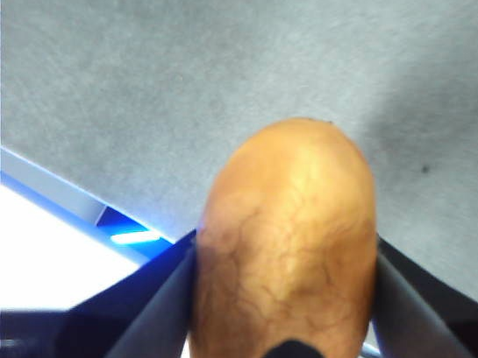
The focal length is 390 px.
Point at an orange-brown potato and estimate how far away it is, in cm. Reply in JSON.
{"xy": [287, 235], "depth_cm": 9.9}
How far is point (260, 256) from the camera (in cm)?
10.0
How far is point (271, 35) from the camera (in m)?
0.288
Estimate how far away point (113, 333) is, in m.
0.081
